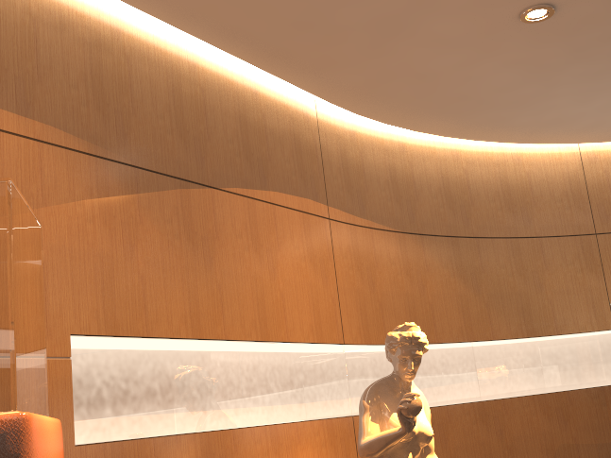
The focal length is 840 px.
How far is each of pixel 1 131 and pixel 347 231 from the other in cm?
241

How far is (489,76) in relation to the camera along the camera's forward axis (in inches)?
195

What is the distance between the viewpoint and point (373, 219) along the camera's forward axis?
536cm

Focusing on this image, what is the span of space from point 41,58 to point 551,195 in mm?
4191

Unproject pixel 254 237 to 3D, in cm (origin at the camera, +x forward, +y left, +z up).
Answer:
(431, 26, -4)

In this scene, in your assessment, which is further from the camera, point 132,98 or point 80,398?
point 132,98

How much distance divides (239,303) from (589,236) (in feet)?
11.1

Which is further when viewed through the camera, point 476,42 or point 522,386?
point 522,386

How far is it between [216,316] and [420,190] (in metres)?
2.31

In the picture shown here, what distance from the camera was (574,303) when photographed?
6154 millimetres

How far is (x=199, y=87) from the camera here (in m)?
4.21

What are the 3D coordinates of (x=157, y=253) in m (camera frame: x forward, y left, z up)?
(3.70, 0.64, -0.11)

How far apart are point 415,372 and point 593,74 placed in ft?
7.74

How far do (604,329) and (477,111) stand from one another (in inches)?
78.9

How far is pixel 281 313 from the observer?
14.3 ft

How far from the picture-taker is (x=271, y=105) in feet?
15.5

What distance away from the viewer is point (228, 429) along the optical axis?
3826mm

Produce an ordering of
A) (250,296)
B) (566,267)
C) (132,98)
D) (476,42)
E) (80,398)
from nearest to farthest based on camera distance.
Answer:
(80,398) < (132,98) < (250,296) < (476,42) < (566,267)

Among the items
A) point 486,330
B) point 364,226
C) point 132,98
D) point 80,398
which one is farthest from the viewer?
point 486,330

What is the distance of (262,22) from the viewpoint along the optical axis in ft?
13.2

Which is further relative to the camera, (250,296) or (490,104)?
(490,104)

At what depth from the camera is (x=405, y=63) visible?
15.2 feet

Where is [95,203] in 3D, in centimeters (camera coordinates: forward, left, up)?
(347, 85, 10)
